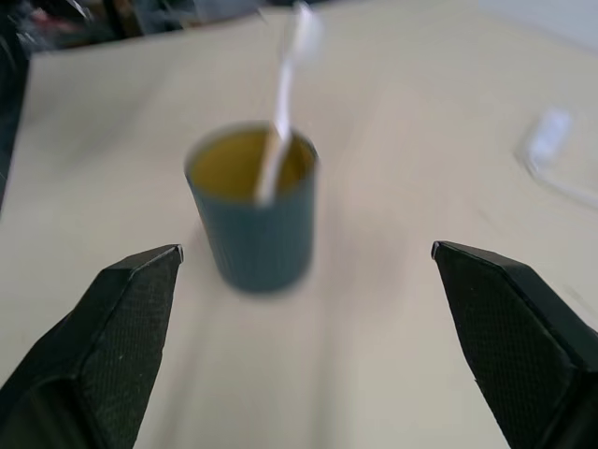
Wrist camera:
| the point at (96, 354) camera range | 5.9 centimeters. |
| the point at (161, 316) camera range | 8.7 centimeters. |
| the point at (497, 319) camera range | 7.4 centimeters. |
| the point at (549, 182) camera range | 33.2 centimeters. |
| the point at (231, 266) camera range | 23.2 centimeters. |
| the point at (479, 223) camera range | 29.8 centimeters. |
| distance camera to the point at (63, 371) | 5.5 centimeters. |
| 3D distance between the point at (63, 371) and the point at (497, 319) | 7.8 centimeters. |
